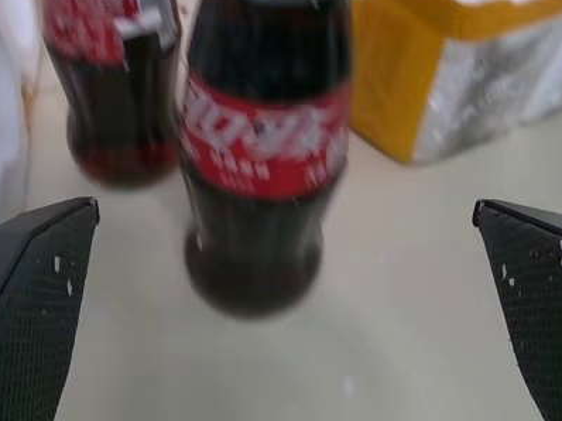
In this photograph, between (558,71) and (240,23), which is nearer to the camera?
(240,23)

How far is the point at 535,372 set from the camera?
0.292 feet

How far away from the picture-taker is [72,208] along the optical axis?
0.09 m

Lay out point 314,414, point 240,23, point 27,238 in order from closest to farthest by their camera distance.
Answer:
1. point 27,238
2. point 240,23
3. point 314,414

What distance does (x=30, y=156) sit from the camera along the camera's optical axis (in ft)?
0.95

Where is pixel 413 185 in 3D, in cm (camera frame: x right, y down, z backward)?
(6.9, -1.3, -29.8)

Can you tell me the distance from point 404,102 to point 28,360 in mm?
227

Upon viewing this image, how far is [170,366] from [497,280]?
154mm

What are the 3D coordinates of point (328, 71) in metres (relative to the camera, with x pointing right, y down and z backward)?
(0.013, -0.039, -0.156)

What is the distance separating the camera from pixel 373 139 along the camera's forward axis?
30.1 cm

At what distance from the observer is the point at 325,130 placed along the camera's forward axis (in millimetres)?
168

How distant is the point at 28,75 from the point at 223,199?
0.608ft

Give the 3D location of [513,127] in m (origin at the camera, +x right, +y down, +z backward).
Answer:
(0.133, -0.048, -0.326)

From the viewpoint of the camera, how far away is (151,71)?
0.23 metres

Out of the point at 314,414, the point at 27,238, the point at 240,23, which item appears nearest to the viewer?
the point at 27,238

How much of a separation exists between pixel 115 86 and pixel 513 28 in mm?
172

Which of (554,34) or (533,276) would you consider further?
(554,34)

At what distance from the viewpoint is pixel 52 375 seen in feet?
0.26

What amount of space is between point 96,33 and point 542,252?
6.89 inches

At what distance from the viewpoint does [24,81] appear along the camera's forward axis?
294mm

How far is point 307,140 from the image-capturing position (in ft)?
0.54

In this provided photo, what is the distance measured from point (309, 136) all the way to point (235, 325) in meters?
0.10

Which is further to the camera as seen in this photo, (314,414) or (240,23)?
(314,414)
